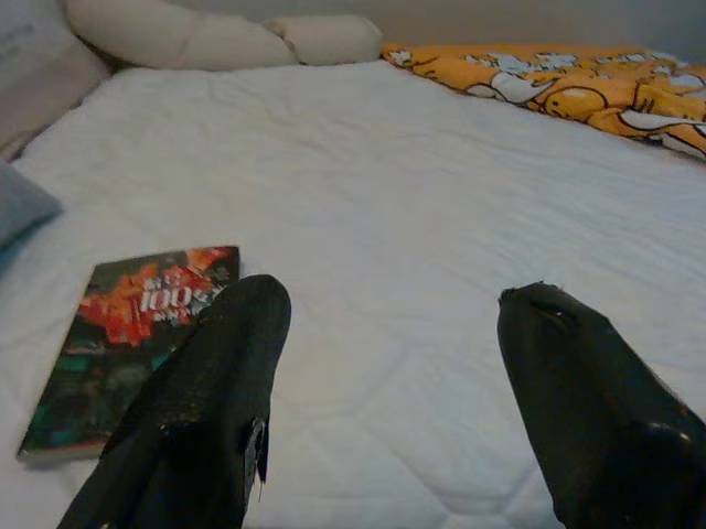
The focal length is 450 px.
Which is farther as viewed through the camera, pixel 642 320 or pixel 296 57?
pixel 296 57

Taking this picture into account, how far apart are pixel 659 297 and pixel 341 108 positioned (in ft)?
2.135

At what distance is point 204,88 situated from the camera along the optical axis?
3.184 feet

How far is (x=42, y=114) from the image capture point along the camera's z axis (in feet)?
2.668

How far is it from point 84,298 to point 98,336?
0.059 m

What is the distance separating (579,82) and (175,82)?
33.70 inches

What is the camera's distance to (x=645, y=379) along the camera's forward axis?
65 millimetres

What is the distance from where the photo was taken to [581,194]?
628 millimetres

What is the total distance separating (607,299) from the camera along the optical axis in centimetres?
44.2

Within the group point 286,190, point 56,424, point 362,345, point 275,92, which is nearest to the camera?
point 56,424

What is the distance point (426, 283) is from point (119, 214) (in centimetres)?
37.7

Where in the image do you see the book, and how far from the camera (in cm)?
[121, 332], 36.9 cm

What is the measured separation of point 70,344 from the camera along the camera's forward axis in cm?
35.9

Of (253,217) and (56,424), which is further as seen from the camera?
(253,217)

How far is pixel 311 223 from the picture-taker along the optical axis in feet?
1.757

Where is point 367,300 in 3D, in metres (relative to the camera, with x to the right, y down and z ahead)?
(0.011, 0.032, 0.424)

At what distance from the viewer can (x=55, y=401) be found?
316mm

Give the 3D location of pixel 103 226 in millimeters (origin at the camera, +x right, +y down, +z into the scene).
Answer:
(-293, -46, 522)
